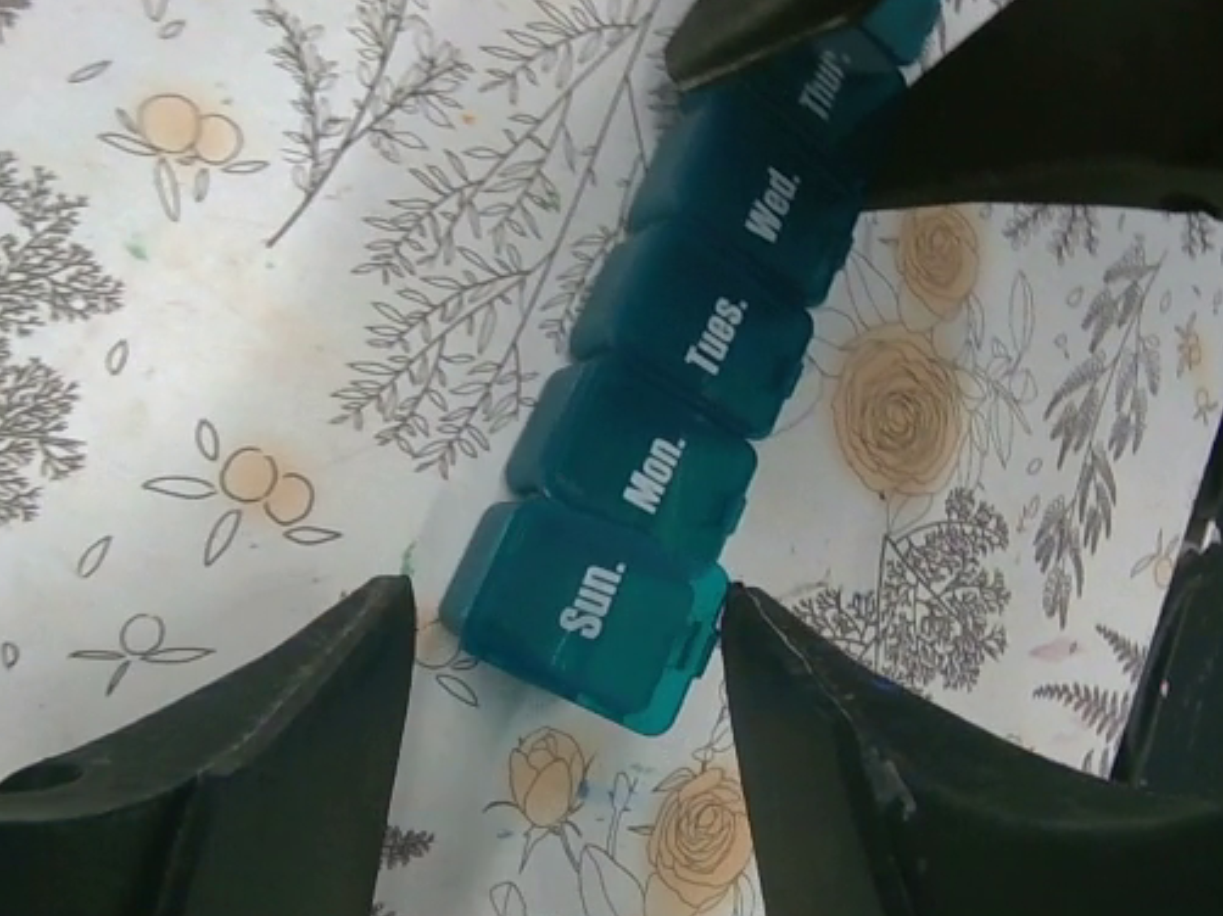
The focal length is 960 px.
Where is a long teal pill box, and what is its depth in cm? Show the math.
Location: (563, 600)
Endpoints: (467, 553), (706, 662)
Size in pixels = sqrt((706 - 467)**2 + (662 - 553)**2) = 263 px
Physical size ~ 4.9 cm
Depth = focal length * physical size / size in pixels = 960 * 4.9 / 263 = 17.9 cm
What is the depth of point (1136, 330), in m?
0.260
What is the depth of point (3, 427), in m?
0.150
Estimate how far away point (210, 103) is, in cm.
16.3
